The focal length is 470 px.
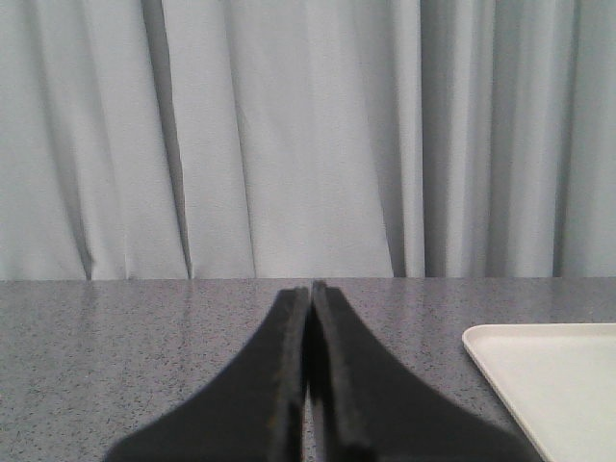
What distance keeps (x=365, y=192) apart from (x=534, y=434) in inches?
15.14

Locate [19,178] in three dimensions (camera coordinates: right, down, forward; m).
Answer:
(-0.385, -0.041, 0.635)

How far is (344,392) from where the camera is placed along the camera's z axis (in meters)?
0.072

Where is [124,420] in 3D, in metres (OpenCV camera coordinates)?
(-0.126, 0.144, 0.325)

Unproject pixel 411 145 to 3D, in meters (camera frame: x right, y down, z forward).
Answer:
(0.135, -0.084, 0.623)

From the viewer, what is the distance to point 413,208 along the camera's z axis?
638 millimetres

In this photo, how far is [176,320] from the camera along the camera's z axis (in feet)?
1.658

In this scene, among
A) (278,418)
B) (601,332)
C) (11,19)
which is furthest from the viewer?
(11,19)

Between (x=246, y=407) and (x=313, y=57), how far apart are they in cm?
58.5

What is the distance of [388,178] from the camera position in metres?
0.649

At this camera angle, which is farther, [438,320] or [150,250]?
[150,250]

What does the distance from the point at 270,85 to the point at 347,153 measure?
138 millimetres

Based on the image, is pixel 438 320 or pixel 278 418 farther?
pixel 438 320

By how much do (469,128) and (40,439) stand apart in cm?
56.1

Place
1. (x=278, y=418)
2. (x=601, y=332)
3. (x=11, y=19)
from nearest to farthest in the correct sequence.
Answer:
1. (x=278, y=418)
2. (x=601, y=332)
3. (x=11, y=19)

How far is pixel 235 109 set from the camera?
62.3 centimetres

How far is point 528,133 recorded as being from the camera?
62.6 cm

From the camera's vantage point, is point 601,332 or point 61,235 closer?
point 601,332

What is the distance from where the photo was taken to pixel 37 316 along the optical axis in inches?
20.66

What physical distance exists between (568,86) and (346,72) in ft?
0.979

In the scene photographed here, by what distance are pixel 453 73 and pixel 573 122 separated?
18.3 cm

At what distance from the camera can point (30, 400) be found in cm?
35.3

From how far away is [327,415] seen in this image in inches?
3.19
